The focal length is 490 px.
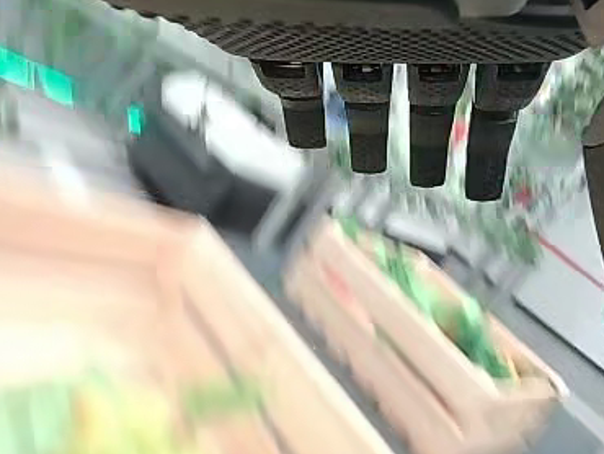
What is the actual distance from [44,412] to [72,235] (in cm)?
16.0

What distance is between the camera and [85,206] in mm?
478

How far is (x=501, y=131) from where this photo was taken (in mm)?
139

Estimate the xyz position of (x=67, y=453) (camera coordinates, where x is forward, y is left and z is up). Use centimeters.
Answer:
(35.8, 14.7, -14.5)

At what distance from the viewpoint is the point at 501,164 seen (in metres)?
0.152

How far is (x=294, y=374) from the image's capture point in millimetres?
435

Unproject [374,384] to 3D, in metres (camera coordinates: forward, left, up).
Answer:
(0.685, -0.102, -0.218)

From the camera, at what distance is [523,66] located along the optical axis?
0.101 metres

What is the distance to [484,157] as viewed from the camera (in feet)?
0.496

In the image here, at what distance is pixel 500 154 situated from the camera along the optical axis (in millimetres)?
149

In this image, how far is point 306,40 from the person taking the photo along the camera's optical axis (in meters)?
0.083

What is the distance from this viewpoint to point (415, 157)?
0.167 metres

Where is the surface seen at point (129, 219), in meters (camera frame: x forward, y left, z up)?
(0.507, 0.159, 0.008)
